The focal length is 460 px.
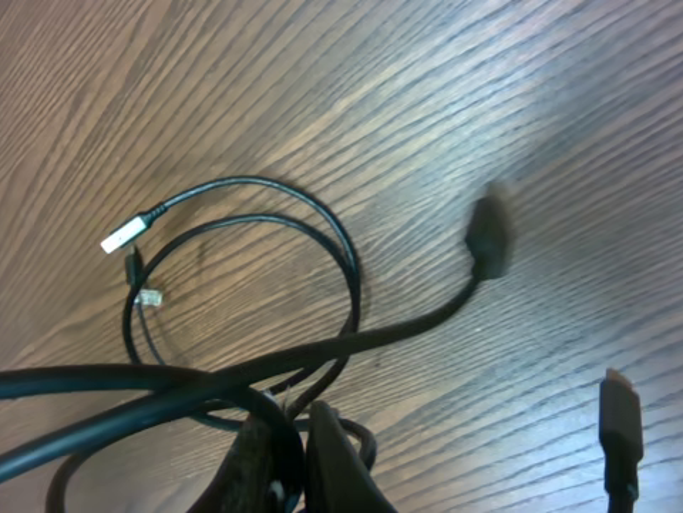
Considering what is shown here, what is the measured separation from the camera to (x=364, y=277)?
26.6 centimetres

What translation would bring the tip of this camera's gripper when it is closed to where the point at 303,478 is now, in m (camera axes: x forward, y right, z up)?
(-0.016, 0.002, -0.004)

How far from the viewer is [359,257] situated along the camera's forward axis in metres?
0.264

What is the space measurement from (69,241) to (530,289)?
32.5cm

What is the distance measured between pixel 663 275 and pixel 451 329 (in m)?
0.098

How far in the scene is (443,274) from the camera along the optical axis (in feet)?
0.823

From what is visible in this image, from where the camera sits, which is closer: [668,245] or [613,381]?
[668,245]

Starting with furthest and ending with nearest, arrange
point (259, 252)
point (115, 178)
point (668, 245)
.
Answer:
1. point (115, 178)
2. point (259, 252)
3. point (668, 245)

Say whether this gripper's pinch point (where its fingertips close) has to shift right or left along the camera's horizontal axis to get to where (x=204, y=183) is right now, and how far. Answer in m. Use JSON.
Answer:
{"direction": "left", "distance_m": 0.079}

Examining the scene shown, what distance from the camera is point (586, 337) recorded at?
23.5 cm

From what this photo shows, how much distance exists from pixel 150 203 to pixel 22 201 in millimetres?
135

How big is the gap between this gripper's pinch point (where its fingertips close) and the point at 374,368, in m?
0.189

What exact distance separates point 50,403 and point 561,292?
1.397ft

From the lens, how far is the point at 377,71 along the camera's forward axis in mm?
237

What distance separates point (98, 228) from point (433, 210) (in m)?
0.243

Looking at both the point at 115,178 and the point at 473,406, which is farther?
the point at 115,178

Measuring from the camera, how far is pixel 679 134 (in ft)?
0.666

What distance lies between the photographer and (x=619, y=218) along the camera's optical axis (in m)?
0.218

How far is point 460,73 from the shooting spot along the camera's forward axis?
0.735ft

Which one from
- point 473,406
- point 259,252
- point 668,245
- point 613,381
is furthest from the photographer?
point 259,252

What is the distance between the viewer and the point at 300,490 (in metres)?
0.080

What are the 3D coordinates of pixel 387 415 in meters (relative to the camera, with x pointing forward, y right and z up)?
(0.284, 0.028, -0.096)

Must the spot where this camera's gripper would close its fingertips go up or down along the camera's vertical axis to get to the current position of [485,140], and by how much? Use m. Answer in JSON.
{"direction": "up", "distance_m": 0.090}

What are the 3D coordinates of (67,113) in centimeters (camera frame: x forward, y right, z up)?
(31.3, -19.6, 10.2)

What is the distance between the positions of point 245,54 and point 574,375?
0.803 feet

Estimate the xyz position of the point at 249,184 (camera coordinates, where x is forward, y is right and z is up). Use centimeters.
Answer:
(27.7, -5.6, 4.4)
